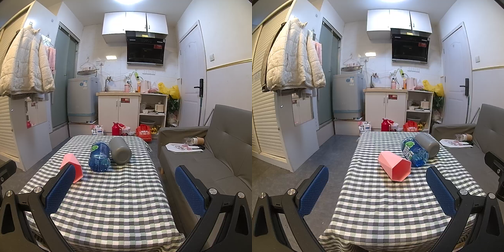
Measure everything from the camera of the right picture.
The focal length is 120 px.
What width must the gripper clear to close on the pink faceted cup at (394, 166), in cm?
around 6.1 centimetres
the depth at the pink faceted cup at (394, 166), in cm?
around 28.6 centimetres
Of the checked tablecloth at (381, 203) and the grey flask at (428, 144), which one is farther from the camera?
the grey flask
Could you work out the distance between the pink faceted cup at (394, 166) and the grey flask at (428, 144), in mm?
around 186 millimetres
